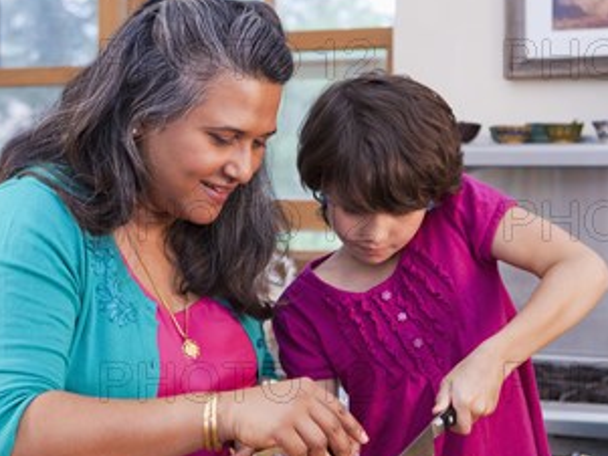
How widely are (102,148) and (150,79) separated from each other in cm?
11

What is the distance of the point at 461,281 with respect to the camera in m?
2.18

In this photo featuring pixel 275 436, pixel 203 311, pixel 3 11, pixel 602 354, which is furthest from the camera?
pixel 3 11

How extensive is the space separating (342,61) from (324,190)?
2075mm

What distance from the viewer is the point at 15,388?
5.29 ft

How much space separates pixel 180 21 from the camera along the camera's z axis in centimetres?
184

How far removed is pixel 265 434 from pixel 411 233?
532 mm

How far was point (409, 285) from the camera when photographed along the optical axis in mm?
2192

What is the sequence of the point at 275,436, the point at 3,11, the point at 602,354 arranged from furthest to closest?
the point at 3,11, the point at 602,354, the point at 275,436

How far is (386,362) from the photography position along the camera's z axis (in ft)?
7.14

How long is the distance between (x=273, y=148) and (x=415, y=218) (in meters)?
2.14

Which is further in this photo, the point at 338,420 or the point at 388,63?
the point at 388,63

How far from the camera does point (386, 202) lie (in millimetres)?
2013

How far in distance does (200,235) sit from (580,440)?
134 cm

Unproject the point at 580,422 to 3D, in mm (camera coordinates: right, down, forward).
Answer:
(582, 410, 3032)

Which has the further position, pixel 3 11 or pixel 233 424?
pixel 3 11

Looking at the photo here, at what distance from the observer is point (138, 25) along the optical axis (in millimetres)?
1870

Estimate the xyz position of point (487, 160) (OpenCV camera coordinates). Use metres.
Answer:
(0.43, -0.16, 3.41)

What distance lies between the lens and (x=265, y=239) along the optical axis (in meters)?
2.07

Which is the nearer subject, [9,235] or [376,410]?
[9,235]

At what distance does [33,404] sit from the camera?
161cm

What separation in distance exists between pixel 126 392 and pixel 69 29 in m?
2.73

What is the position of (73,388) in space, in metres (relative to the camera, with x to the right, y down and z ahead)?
(-0.29, 0.20, 1.81)
